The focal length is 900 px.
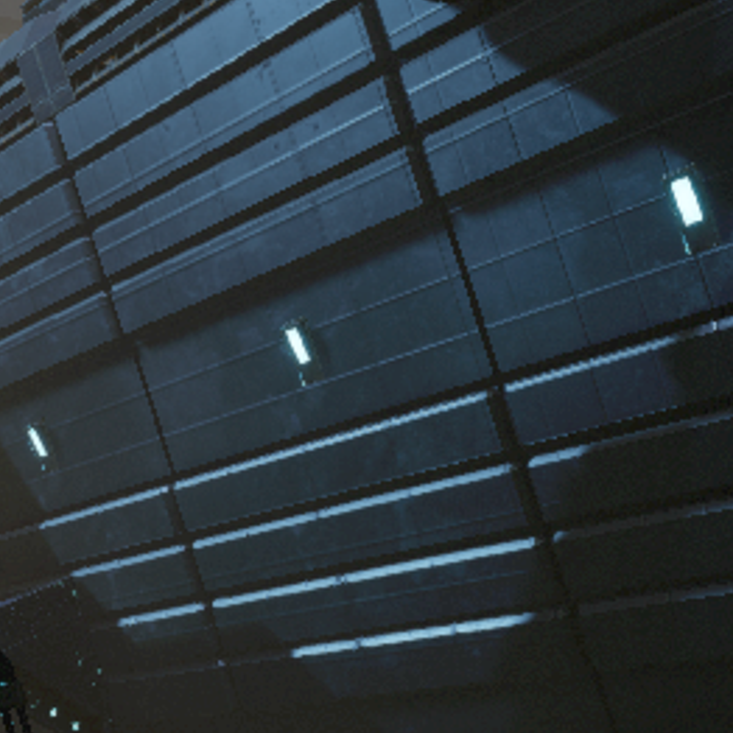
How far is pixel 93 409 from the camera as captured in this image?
1535 centimetres

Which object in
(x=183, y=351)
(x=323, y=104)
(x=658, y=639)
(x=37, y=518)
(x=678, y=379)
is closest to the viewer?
(x=678, y=379)

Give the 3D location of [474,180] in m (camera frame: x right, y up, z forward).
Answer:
(1.32, 2.23, 10.47)

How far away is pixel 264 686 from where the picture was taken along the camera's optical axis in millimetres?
13880

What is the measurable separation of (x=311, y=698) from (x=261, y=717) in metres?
1.40

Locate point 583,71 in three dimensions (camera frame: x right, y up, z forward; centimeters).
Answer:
(241, 326, 949)

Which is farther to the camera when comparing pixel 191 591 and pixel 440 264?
pixel 191 591

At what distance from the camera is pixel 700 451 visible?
9462 millimetres

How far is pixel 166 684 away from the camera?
1513cm

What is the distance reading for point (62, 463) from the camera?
631 inches

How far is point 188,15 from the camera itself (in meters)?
13.0

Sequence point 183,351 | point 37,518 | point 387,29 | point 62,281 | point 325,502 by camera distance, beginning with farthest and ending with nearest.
point 37,518
point 62,281
point 183,351
point 325,502
point 387,29

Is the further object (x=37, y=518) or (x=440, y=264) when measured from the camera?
(x=37, y=518)

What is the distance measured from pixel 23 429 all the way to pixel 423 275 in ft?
27.5

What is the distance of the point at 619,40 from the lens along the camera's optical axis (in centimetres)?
941

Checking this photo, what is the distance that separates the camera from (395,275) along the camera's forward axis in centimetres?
1158

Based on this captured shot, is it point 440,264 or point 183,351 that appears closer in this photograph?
point 440,264

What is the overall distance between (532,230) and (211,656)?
853 cm

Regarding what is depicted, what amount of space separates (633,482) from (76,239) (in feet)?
31.7

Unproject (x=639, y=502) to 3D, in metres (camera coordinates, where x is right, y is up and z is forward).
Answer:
(3.15, -1.54, 9.97)

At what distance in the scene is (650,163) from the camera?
9443 millimetres

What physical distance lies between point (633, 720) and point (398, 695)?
333 cm

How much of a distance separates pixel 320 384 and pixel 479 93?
4.58 metres
